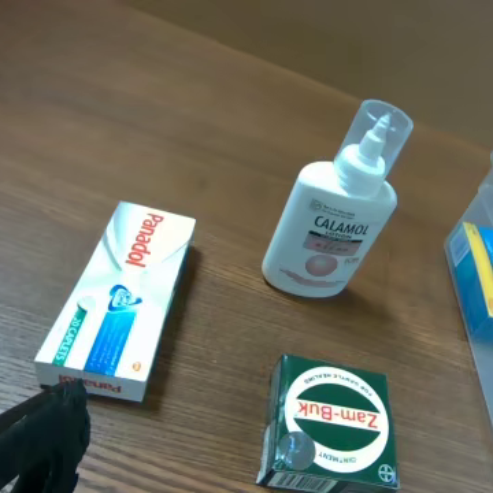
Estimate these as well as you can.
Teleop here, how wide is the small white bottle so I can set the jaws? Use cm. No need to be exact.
6 cm.
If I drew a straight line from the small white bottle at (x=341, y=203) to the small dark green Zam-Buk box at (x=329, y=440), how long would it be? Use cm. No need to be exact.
12 cm.
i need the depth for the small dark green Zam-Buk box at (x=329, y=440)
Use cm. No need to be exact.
22 cm.
